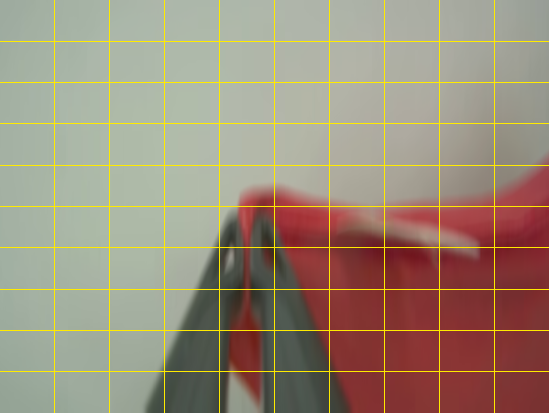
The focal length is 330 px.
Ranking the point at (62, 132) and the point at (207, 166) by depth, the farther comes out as the point at (207, 166).
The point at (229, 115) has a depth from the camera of 14.2 in.
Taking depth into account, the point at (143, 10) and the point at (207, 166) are 6.7 in apart.
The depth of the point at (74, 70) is 11.7 in.
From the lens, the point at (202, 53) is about 13.3 in away.
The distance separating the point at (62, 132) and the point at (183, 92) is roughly 4.9 in.
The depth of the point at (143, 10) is 12.3 in.
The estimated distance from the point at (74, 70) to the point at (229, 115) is 6.4 in.
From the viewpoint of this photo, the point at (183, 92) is 13.2 in away.
